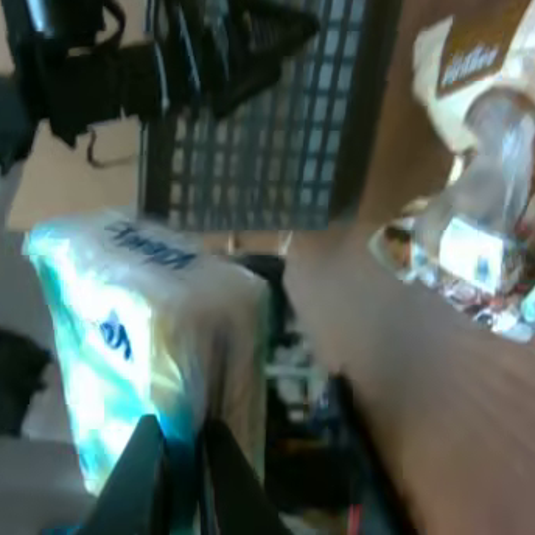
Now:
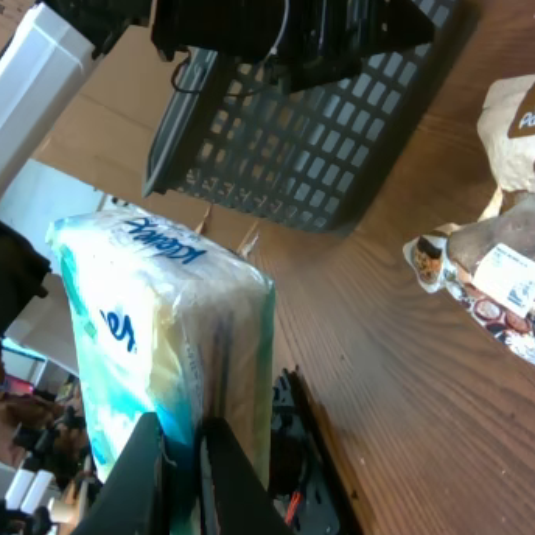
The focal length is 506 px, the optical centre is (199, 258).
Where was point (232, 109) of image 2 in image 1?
[186, 144]
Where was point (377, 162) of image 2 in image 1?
[354, 142]
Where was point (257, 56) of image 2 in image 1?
[154, 111]
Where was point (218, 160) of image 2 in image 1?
[191, 196]
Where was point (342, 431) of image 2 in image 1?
[388, 435]
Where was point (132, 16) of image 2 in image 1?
[20, 130]
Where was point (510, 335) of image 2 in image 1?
[489, 315]
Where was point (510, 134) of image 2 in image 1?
[438, 96]
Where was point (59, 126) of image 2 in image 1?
[71, 196]
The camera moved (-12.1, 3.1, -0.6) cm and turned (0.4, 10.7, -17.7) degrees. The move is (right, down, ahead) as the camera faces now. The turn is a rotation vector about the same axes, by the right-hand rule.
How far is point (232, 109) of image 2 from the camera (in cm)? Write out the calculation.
Same point in image 1: (186, 144)
Lens distortion: small
Corrected for the turn = (186, 144) rotated by (-0.4, -10.7, 17.7) degrees = (127, 133)
Shift in x = 127 − 232 = -105 px
Pixels from centre = 127 − 199 = -72 px
Depth = (focal length × move right − pixels from centre × move ahead) ÷ shift = (506 × (-12.1) − (-72) × (-0.6)) ÷ (-105) = (-6122.6 − 43.2) ÷ (-105) = -6165.8 ÷ (-105) = 58.7 cm
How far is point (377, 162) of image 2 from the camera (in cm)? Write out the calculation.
Same point in image 1: (354, 142)
Lens distortion: small
Corrected for the turn = (354, 142) rotated by (-0.4, -10.7, 17.7) degrees = (282, 187)
Shift in x = 282 − 377 = -95 px
Pixels from centre = 282 − 199 = 83 px
Depth = (focal length × move right − pixels from centre × move ahead) ÷ shift = (506 × (-12.1) − 83 × (-0.6)) ÷ (-95) = (-6122.6 − (-49.8)) ÷ (-95) = -6072.8 ÷ (-95) = 63.9 cm
